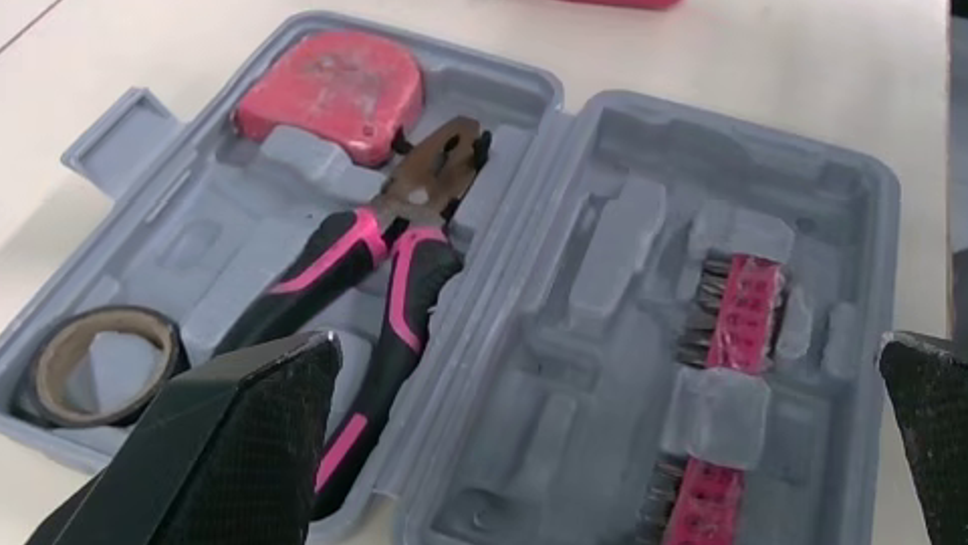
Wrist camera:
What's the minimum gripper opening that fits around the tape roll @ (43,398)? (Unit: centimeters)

roughly 4.7 centimetres

